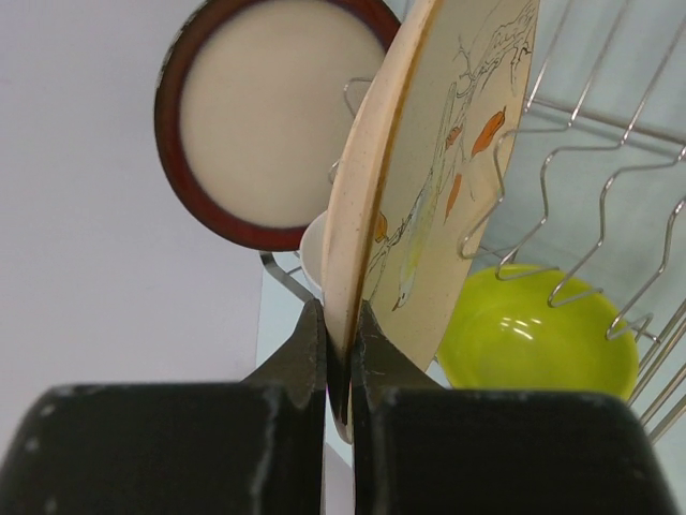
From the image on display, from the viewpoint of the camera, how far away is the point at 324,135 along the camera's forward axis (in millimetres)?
334

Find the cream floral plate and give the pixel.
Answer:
(428, 161)

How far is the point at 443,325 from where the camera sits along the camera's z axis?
23.3 cm

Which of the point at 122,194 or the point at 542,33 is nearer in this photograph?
the point at 542,33

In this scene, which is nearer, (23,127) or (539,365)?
(539,365)

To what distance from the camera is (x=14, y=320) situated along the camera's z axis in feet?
1.301

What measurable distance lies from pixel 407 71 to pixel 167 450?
0.294ft

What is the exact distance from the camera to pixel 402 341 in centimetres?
18.7

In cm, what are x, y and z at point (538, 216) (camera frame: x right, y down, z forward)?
(14.0, -3.3, 30.4)

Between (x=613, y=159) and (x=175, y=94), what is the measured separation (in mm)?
282

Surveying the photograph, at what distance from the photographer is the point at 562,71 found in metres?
0.270

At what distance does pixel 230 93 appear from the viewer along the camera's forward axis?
0.944 ft

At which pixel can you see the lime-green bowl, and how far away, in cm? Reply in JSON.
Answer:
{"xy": [536, 333], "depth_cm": 27.0}

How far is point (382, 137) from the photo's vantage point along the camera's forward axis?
0.311 ft

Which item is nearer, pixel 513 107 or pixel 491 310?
pixel 513 107

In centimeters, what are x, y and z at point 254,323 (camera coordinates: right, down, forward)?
(-14.2, 9.6, 64.6)

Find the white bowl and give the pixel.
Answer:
(314, 253)

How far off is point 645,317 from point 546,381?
0.084m

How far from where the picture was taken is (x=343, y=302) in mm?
106

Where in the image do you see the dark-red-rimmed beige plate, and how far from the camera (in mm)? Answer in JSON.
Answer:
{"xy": [267, 118], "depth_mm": 309}

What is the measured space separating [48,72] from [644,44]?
41.9 cm
